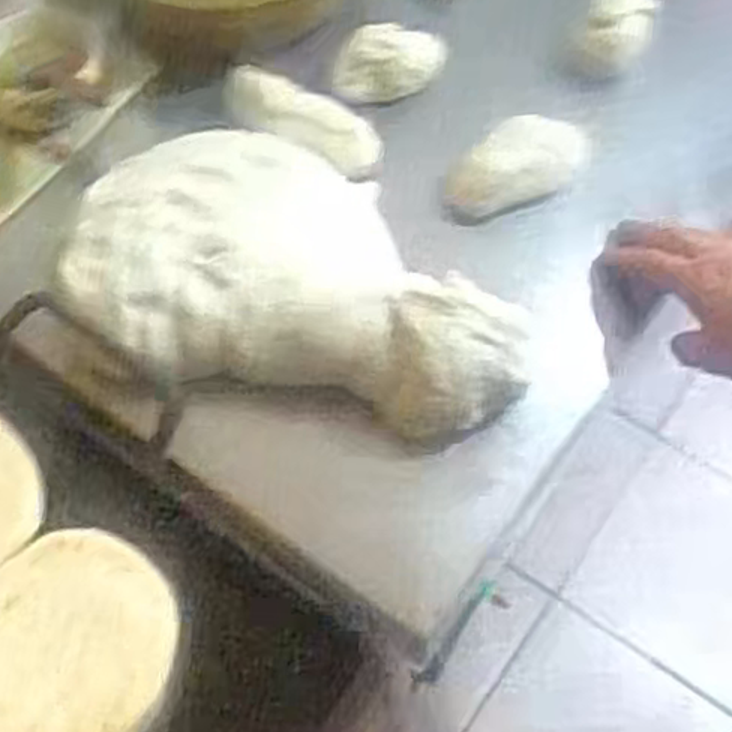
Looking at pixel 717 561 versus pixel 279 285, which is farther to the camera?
pixel 717 561

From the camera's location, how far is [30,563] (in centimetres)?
55.7

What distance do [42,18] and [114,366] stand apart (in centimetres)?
33.6

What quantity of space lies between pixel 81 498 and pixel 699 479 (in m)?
1.156

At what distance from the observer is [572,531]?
1.554 metres

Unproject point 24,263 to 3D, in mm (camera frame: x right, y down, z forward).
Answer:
(-258, -78, 772)

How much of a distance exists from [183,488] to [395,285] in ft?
0.622

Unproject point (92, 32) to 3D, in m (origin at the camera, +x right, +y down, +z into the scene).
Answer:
(-0.229, -0.280, 0.845)

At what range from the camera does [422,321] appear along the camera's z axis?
659mm

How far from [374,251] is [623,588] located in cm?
97.8

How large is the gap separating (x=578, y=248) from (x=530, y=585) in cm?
79.8

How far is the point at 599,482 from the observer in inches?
62.26

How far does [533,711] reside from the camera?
4.739 feet

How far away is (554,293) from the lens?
0.835 meters

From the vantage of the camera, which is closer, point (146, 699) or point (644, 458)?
point (146, 699)

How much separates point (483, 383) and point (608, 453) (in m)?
0.986

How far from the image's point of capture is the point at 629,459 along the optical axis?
159.6 centimetres

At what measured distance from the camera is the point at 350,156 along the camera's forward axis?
80.3cm

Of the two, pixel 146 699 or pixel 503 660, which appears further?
pixel 503 660

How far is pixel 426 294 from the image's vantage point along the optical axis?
672mm

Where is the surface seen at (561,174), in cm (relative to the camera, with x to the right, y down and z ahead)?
(15.0, -14.8, 80.6)

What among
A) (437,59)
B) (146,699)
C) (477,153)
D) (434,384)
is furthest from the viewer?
(437,59)

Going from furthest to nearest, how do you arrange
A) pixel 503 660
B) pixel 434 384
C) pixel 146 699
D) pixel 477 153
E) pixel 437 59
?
pixel 503 660
pixel 437 59
pixel 477 153
pixel 434 384
pixel 146 699
